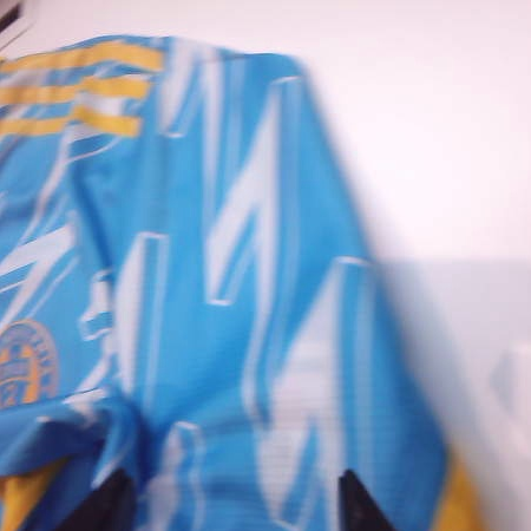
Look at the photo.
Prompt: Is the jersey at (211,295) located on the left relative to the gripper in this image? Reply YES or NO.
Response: YES

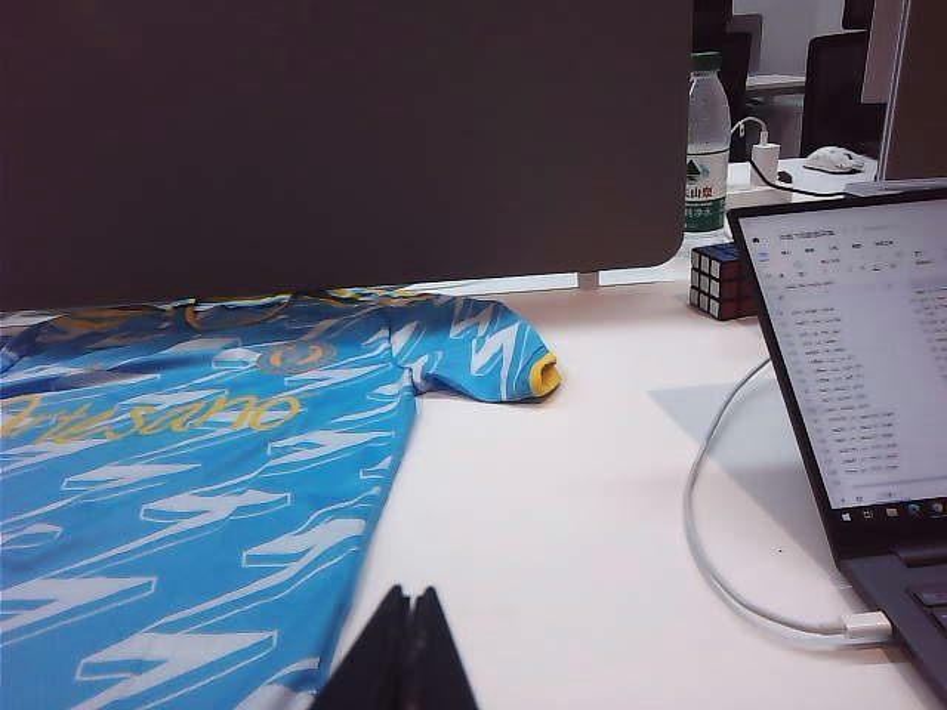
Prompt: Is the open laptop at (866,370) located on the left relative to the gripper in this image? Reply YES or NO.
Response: NO

